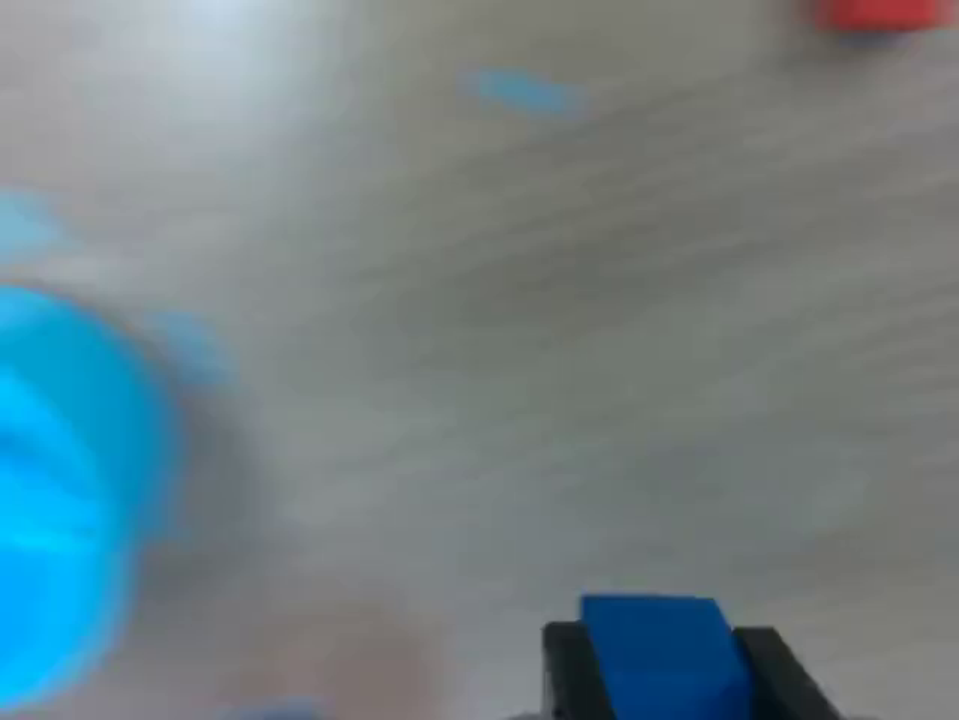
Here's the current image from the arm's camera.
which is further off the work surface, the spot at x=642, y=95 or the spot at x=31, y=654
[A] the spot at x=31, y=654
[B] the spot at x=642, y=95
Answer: A
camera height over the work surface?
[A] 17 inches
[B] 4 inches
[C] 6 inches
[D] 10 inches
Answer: D
